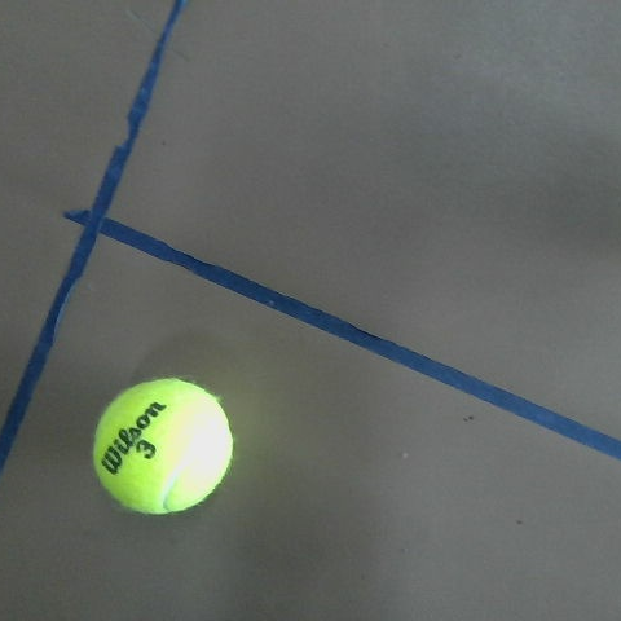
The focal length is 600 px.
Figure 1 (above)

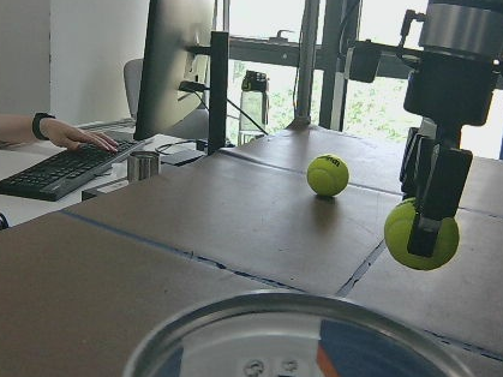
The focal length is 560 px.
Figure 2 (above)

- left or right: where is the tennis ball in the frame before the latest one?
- left
